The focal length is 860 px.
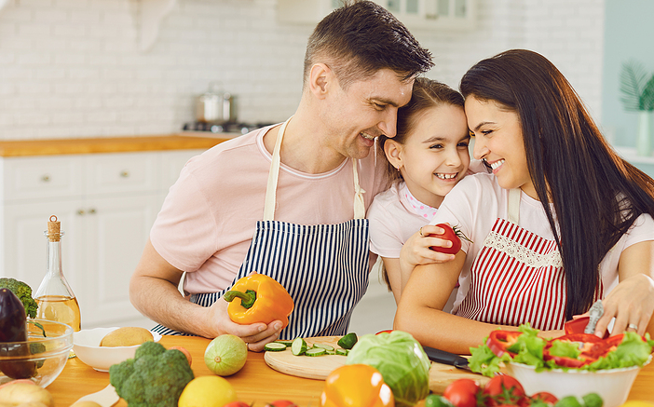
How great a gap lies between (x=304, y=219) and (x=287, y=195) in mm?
73

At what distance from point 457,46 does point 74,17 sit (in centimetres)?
341

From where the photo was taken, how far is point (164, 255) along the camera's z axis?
207 cm

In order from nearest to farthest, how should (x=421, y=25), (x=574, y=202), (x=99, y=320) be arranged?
(x=574, y=202)
(x=99, y=320)
(x=421, y=25)

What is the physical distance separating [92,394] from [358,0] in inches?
44.6

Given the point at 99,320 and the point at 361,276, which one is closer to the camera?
the point at 361,276

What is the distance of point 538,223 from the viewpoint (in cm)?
197

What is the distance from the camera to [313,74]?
6.75ft

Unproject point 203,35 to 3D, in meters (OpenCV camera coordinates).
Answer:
(-0.82, -1.11, 5.70)

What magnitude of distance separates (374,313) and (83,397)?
4005 millimetres

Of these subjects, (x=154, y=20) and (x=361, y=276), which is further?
(x=154, y=20)

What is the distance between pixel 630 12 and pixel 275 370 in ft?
17.7

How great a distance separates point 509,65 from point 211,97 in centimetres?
388

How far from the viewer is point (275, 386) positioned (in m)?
1.51

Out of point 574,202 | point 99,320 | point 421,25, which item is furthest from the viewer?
point 421,25

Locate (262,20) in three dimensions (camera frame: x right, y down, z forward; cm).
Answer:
(-45, -128, 601)

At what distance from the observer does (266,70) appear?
20.0 ft

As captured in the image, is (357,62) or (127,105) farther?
(127,105)

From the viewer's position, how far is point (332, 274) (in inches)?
81.1

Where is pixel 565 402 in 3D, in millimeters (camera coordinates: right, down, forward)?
(313, 261, 1134)

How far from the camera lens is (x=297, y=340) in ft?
5.42

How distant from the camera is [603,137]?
1.95 metres

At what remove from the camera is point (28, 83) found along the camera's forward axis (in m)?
4.88
